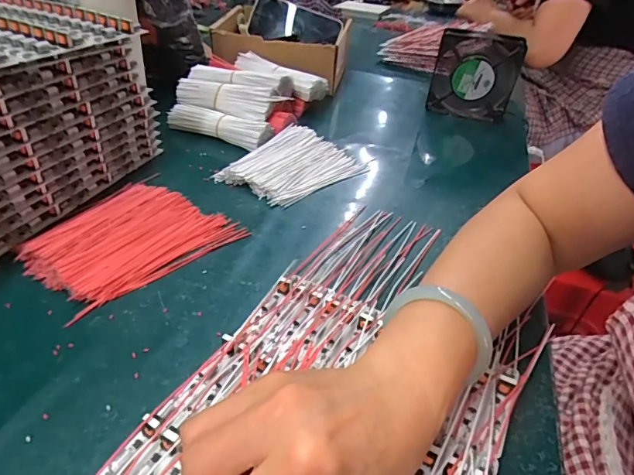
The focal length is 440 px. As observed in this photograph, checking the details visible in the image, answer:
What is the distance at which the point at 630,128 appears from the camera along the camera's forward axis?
0.889 feet

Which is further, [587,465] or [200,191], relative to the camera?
[200,191]

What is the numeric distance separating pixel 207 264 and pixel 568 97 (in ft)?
3.47

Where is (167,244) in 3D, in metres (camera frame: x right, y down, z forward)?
(-0.140, 0.007, 0.401)

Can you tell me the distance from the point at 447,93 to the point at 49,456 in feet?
2.24

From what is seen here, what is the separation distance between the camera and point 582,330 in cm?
79.6

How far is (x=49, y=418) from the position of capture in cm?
26.4

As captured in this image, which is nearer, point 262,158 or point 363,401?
point 363,401

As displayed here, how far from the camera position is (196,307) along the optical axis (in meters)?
0.35

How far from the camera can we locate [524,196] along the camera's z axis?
0.35 m

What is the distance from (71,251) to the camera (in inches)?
14.51

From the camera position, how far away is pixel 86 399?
27.8 centimetres

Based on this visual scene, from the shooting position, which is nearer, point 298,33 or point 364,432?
point 364,432

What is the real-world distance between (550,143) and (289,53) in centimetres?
75.7

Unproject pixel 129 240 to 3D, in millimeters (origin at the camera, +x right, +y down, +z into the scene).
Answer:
(-173, 3, 394)

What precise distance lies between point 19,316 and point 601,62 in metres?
1.24

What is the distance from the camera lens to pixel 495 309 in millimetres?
297

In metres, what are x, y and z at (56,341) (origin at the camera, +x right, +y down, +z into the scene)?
(-0.190, 0.076, 0.309)

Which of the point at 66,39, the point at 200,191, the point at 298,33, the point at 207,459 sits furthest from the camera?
the point at 298,33

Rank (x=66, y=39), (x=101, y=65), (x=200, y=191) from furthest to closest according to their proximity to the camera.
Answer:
1. (x=200, y=191)
2. (x=101, y=65)
3. (x=66, y=39)

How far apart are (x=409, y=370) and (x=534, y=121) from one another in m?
1.06

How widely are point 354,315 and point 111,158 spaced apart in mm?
324

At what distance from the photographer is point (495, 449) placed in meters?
0.28
